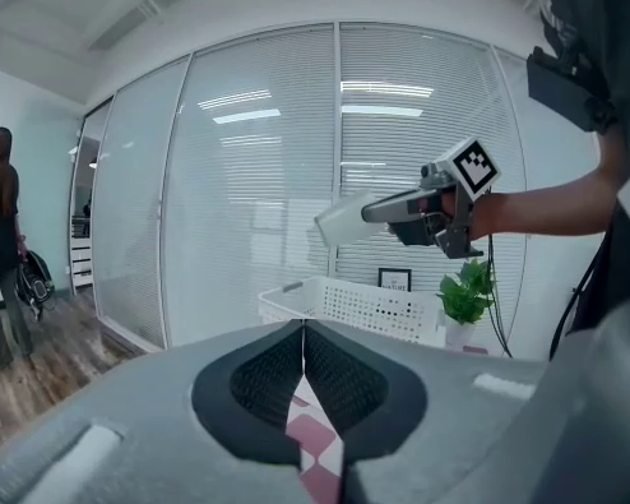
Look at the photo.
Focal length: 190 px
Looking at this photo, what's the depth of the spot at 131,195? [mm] 1061
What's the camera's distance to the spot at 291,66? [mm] 827
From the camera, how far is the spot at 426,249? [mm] 861
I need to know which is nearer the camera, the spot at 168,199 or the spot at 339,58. spot at 339,58
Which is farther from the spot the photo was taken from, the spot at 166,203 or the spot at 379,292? spot at 166,203
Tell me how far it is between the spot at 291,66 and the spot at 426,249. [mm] 1269
